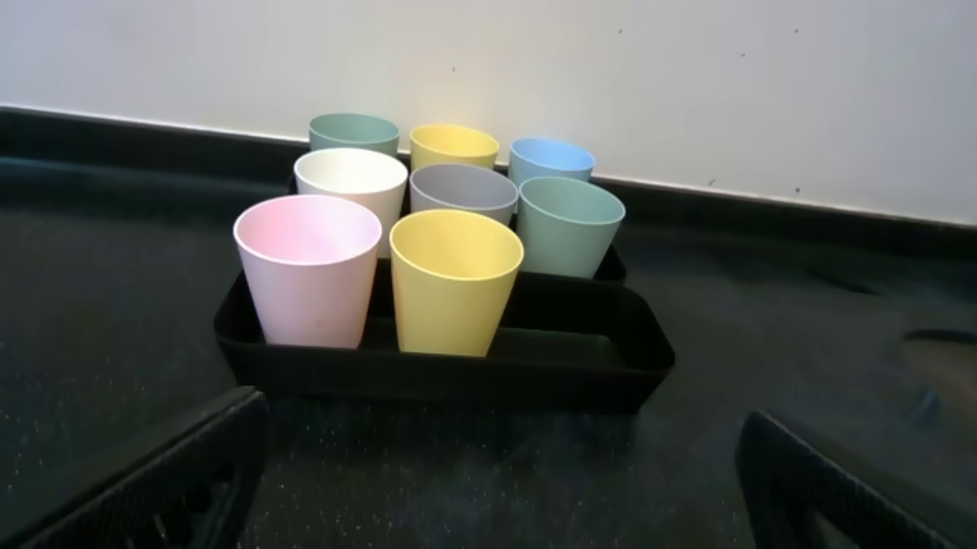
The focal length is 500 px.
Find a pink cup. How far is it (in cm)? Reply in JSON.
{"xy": [307, 235], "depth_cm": 29.2}
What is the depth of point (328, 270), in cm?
24.2
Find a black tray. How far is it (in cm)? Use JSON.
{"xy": [596, 340], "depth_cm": 35.4}
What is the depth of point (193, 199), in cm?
44.4
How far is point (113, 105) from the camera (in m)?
0.448
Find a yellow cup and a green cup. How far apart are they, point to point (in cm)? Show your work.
Yellow cup: at (455, 249), depth ≈ 30.3 cm
Green cup: at (582, 227), depth ≈ 32.5 cm
Gap across the image ≈ 8.3 cm
Depth gap = 32.5 - 30.3 = 2.2 cm
Straight-line distance = √(gap across the image² + depth gap²) = √(8.3² + 2.2²) = 8.6 cm
